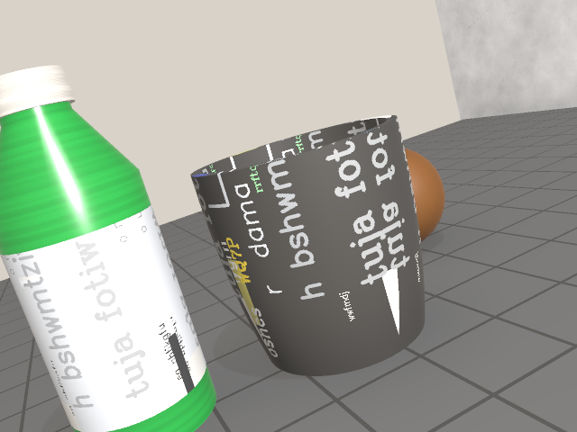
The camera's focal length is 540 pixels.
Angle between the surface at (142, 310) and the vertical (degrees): 0
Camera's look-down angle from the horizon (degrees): 12
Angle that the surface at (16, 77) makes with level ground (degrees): 90
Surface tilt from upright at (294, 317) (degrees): 7
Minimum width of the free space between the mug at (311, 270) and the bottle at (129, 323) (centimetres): 2.0
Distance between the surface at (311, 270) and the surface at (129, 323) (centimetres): 6.9
